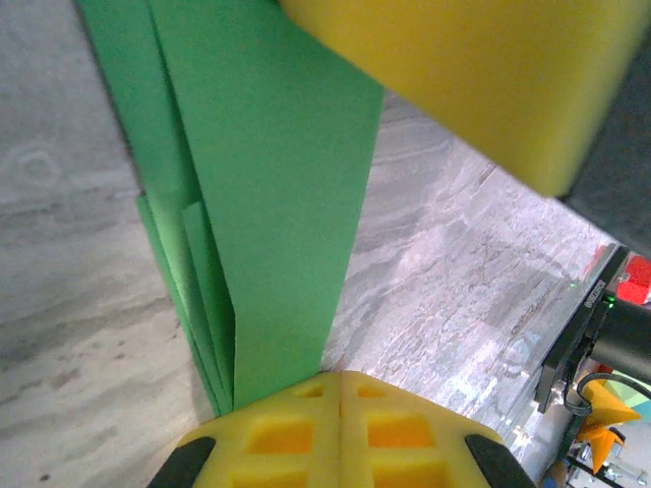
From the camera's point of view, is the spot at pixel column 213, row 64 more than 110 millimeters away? No
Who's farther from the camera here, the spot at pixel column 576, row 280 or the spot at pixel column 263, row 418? It's the spot at pixel column 576, row 280.
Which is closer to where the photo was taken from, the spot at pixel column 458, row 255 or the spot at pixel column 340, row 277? Going with the spot at pixel column 340, row 277.
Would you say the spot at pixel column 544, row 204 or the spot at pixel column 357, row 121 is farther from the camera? It would be the spot at pixel column 544, row 204.
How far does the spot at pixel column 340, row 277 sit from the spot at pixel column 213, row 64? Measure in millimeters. It's about 47 millimeters.
